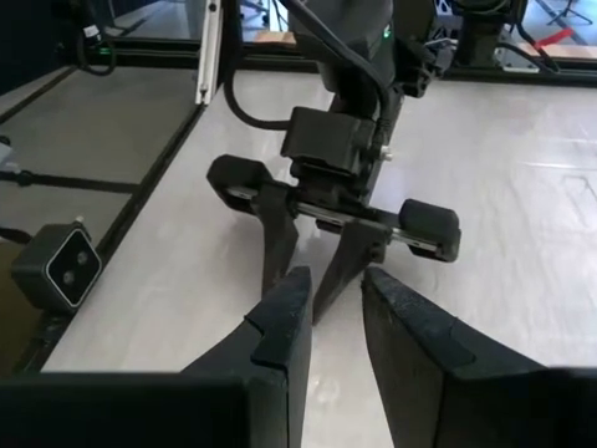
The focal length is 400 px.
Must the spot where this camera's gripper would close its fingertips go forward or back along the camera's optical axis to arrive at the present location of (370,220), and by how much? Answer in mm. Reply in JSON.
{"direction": "forward", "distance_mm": 165}

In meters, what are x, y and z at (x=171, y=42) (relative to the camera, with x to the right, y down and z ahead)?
(-0.201, -0.286, 0.636)

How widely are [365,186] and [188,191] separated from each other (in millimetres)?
190

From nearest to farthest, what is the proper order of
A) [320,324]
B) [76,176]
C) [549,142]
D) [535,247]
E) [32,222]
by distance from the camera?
[320,324]
[535,247]
[549,142]
[32,222]
[76,176]

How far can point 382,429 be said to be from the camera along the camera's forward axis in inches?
9.05

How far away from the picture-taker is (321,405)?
0.791 ft

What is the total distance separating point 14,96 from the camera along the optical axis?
7.730ft

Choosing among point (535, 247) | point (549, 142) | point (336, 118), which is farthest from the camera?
point (549, 142)

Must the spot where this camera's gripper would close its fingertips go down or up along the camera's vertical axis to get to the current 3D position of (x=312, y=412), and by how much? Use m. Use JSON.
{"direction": "down", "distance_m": 0.093}

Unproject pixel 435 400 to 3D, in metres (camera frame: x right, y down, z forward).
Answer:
(0.022, 0.028, 0.065)

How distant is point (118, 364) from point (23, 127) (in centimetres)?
235.8

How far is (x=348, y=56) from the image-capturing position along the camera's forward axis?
244mm

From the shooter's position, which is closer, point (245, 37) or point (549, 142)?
point (549, 142)

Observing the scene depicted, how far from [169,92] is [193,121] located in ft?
0.453

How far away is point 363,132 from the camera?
9.48 inches

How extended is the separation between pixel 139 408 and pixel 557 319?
32.1cm

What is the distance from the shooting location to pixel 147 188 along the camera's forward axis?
39.5 cm

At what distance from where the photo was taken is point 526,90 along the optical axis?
558 mm

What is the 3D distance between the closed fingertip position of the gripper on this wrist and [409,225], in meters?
0.164

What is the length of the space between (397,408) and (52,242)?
0.867ft

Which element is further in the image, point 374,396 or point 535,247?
point 535,247

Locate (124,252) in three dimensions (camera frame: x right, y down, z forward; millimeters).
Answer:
(-142, 23, 333)

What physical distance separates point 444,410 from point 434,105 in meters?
0.523

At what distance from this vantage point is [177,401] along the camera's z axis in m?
0.034

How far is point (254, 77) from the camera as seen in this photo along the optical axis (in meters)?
0.592

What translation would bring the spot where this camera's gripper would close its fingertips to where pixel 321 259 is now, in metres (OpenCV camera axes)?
(0.006, 0.011, 0.216)

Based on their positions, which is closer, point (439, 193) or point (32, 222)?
point (439, 193)
